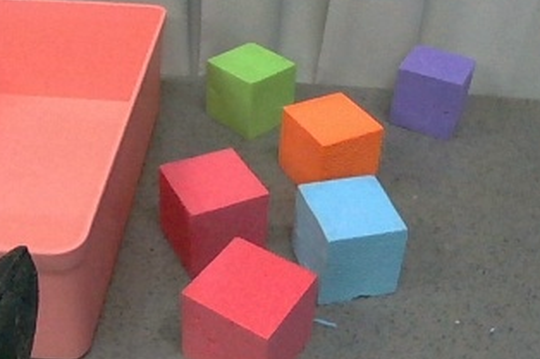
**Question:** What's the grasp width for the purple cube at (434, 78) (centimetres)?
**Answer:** 6.5cm

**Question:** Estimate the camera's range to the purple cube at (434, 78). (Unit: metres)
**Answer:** 0.631m

